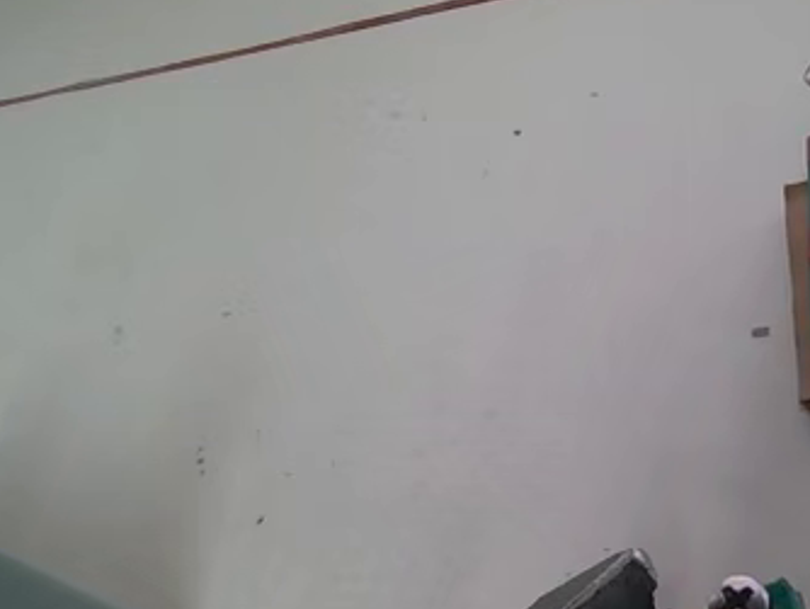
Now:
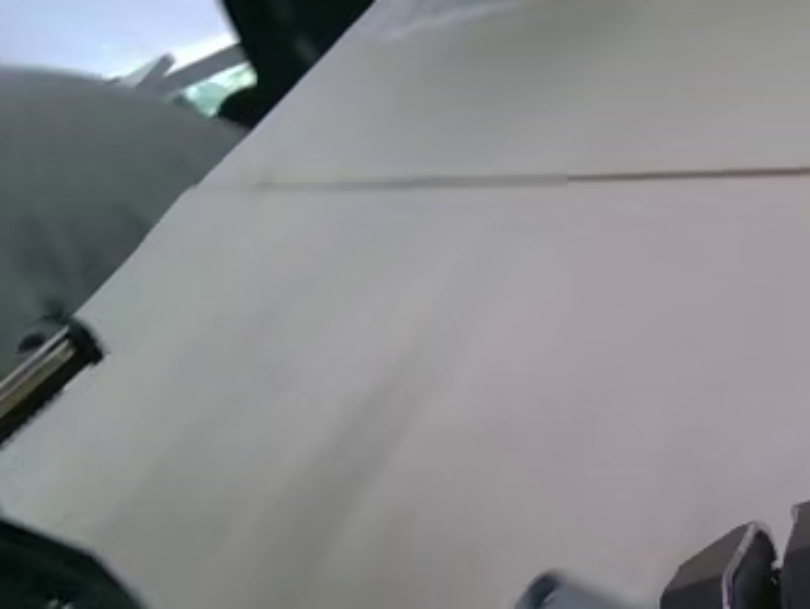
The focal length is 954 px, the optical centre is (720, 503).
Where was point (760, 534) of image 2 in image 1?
on the gripper
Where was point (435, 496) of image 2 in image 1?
out of view
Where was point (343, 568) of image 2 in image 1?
out of view
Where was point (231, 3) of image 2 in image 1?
out of view
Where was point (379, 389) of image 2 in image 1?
out of view
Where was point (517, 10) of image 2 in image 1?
out of view
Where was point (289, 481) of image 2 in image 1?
out of view
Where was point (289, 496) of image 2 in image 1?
out of view
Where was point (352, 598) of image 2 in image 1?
out of view
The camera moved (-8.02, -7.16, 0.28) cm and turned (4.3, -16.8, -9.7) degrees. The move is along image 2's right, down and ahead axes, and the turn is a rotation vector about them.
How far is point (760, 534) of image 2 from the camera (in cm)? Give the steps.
Same point in image 1: it moves with the camera, so can't triangulate
Depth ≈ 9.5 cm
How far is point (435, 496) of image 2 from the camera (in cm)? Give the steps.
Same point in image 1: out of view, so can't triangulate
Depth ≈ 26.0 cm
